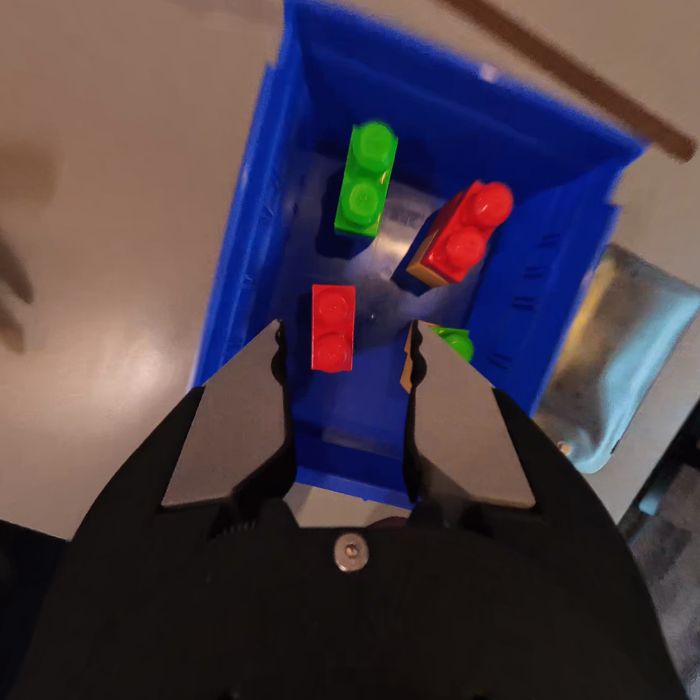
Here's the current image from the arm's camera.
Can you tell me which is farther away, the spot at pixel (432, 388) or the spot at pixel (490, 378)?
The spot at pixel (490, 378)
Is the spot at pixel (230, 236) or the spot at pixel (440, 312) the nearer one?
The spot at pixel (230, 236)
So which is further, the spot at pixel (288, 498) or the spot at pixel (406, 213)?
The spot at pixel (288, 498)
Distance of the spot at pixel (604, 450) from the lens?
11.8 in
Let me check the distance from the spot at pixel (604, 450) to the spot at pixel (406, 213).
12.2 in
